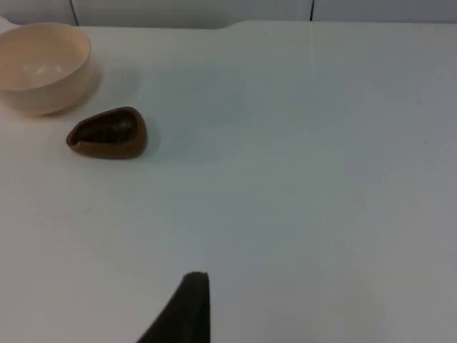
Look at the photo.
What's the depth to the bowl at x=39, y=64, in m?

0.626m

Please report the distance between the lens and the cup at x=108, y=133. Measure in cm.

53.4cm

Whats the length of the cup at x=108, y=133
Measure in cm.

9.2cm

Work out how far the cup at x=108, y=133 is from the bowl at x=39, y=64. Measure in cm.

18.7cm

